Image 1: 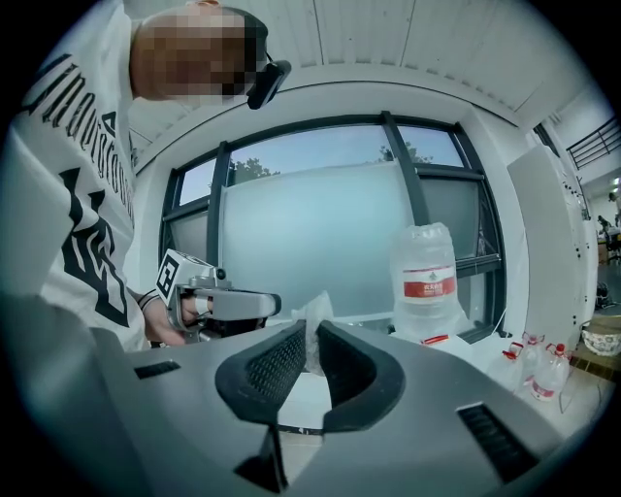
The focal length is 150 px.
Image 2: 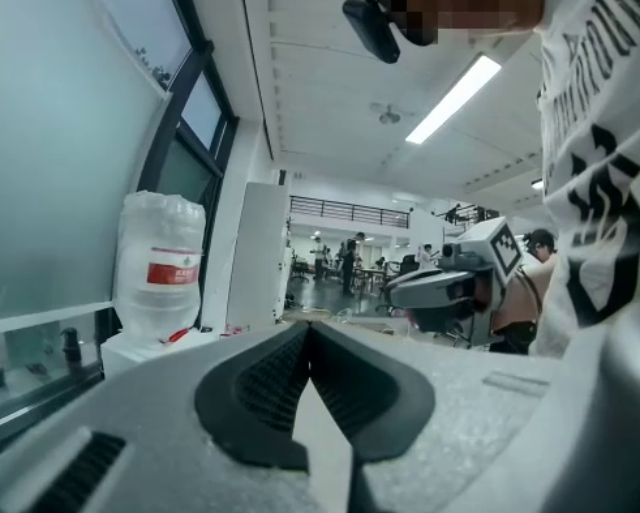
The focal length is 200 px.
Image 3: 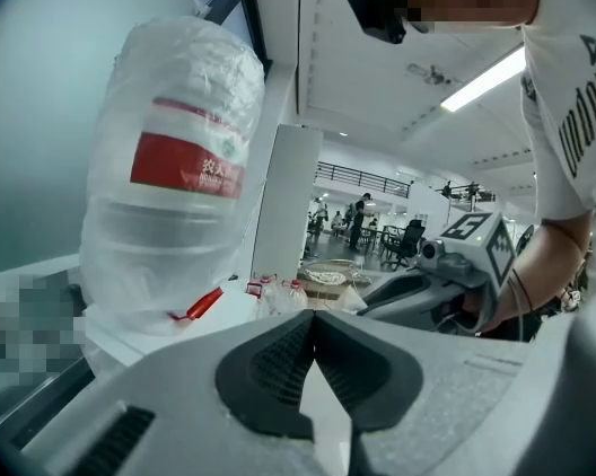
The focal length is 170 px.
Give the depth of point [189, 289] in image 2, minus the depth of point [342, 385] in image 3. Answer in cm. 51.4 centimetres
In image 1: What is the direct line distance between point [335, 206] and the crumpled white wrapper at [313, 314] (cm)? 108.2 centimetres
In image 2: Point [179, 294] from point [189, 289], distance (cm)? 4.3 centimetres
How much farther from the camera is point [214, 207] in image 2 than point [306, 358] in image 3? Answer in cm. 172.4 centimetres
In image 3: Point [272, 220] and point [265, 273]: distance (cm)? 51.9 centimetres
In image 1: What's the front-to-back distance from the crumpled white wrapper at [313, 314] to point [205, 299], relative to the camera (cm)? 4.6 centimetres
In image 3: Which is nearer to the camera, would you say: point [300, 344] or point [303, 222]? Point [300, 344]
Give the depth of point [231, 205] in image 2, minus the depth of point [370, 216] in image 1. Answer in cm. 79.7 centimetres
